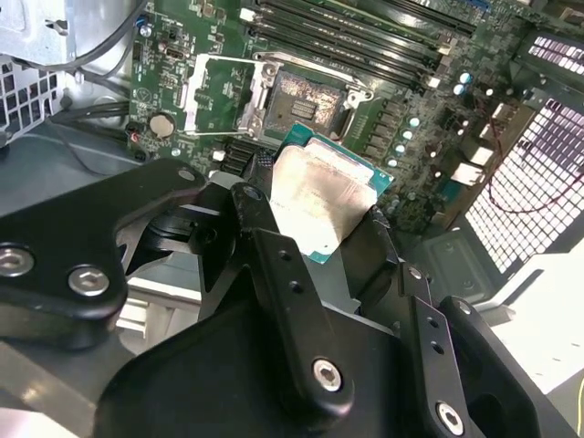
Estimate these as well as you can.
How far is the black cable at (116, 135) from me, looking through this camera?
Approx. 33.8 cm.
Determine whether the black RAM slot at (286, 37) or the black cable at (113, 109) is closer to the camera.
The black RAM slot.
